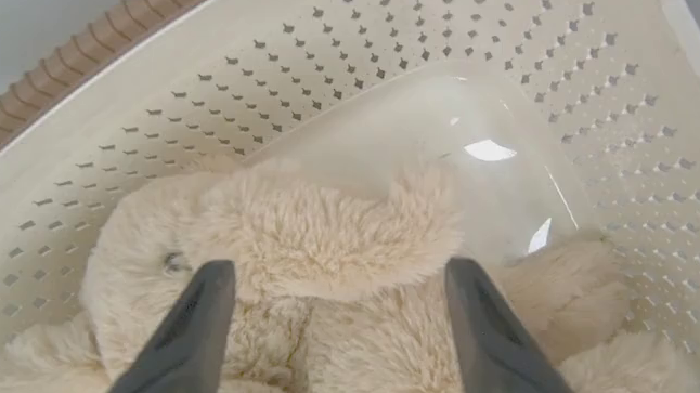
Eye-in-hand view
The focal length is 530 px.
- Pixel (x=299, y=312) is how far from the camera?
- Roughly 19.6 cm
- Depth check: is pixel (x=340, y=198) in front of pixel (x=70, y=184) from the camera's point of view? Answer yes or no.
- Yes
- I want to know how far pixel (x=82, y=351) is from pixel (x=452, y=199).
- Roughly 14.9 cm
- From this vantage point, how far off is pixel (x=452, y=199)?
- Roughly 18.1 cm
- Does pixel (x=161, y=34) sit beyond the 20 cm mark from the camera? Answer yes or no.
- No
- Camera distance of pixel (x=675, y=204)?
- Roughly 19.4 cm
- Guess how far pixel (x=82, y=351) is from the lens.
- Roughly 19.7 cm
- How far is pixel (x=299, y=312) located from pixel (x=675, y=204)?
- Roughly 14.6 cm
